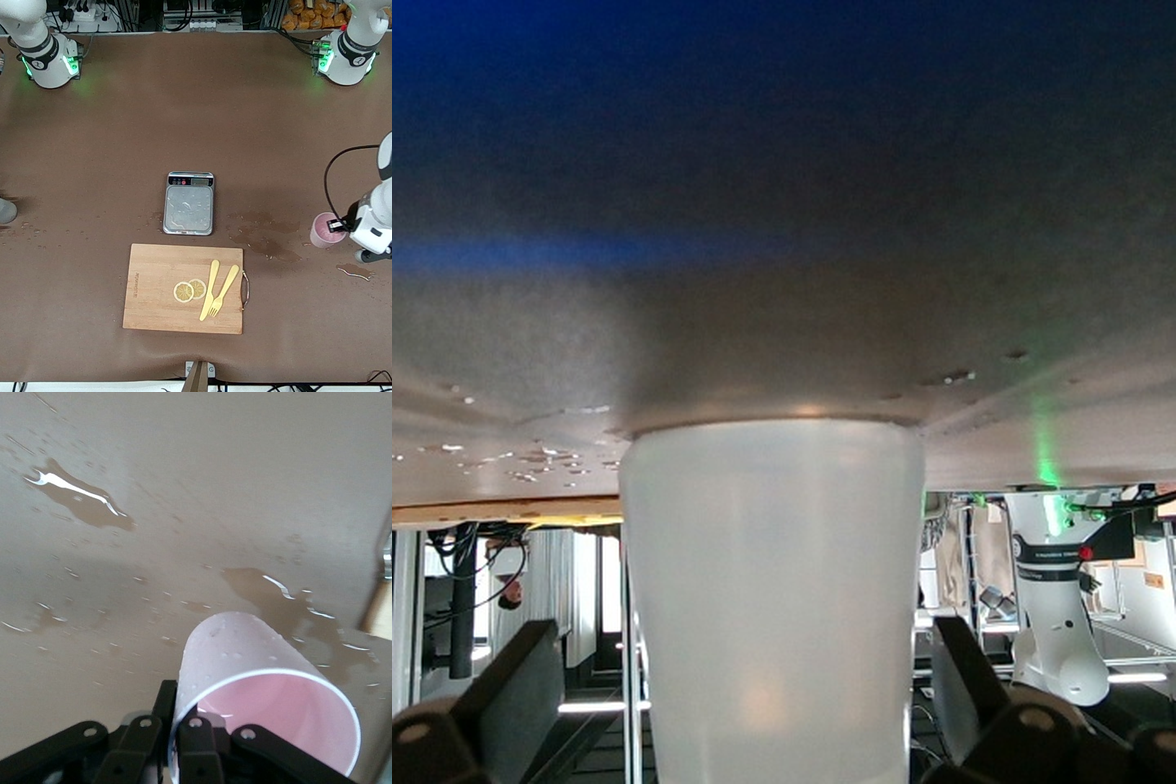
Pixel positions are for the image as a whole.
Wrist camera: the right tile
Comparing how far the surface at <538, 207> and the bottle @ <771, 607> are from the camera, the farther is the bottle @ <771, 607>.
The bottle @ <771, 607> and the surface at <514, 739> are 2 in apart.
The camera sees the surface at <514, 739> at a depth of 5 in.
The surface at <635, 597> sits 5 in from the camera.
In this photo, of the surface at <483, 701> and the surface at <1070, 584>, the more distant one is the surface at <1070, 584>.
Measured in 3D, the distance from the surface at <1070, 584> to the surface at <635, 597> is 49 in.
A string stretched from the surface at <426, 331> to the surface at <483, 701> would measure 3 in.
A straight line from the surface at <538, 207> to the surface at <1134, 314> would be 2 in long.
